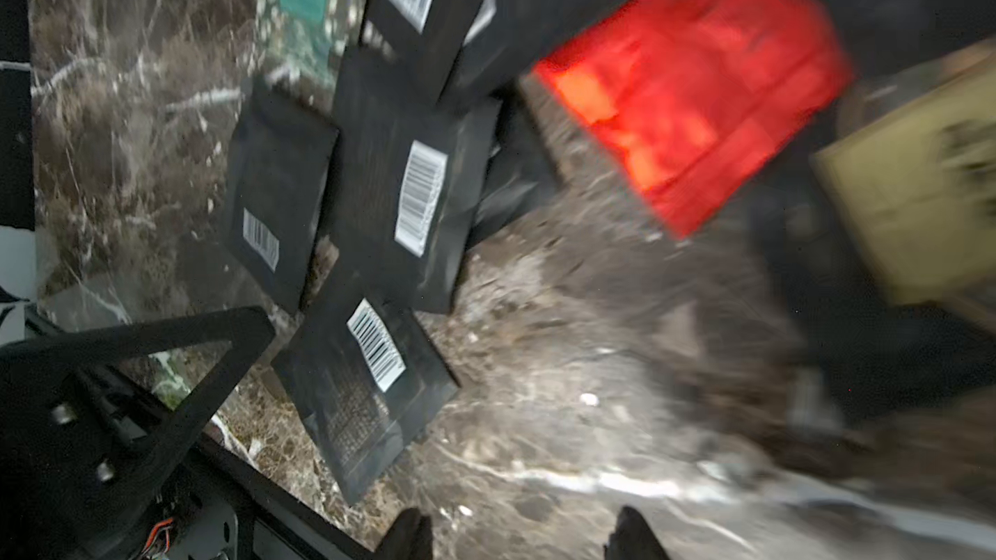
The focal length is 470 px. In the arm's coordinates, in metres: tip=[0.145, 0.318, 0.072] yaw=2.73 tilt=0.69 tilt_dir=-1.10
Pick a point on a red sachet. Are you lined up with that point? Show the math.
Red sachet: at (697, 74)
Going straight down, the gripper lands at: (619, 423)
Error right in the image ≈ 0.023 m
Error up in the image ≈ 0.092 m
Image right, in the arm's axes = (cos(yaw), sin(yaw)) = (cos(2.73), sin(2.73)) = (-0.916, 0.400)
Image up, in the arm's axes = (-sin(yaw), cos(yaw)) = (-0.400, -0.916)
Move = error right × image right + error up × image up = 0.023 × (-0.916, 0.400) + 0.092 × (-0.400, -0.916) = (-0.058, -0.075) m
New position = tip + move = (0.145, 0.318) + (-0.058, -0.075) = (0.087, 0.243) m
Distance to move = √((-0.058)² + (-0.075)²) = 0.095 m
Lined up (within 0.02 m)? 0.095 ≥ 0.02, so no
